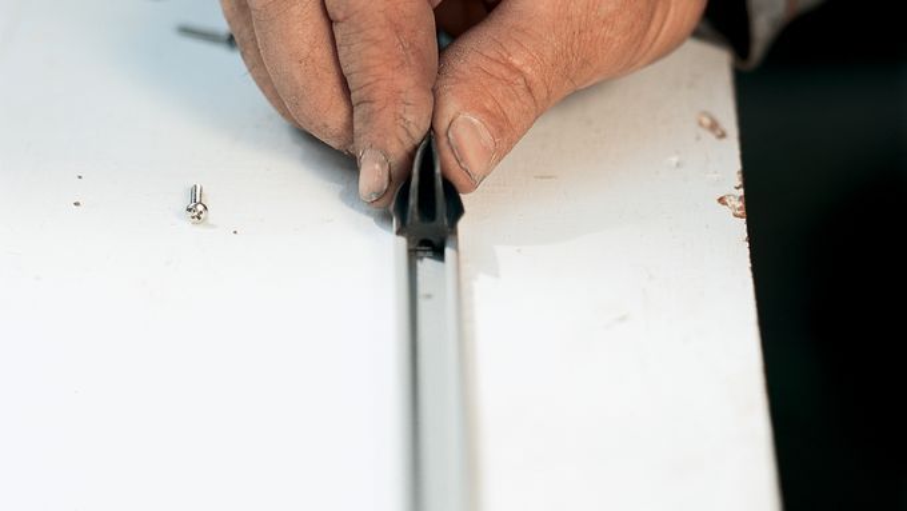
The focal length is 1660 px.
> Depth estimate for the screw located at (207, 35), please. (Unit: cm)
47.0cm
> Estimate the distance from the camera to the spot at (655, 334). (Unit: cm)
38.5cm
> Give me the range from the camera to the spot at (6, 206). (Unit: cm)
41.2cm
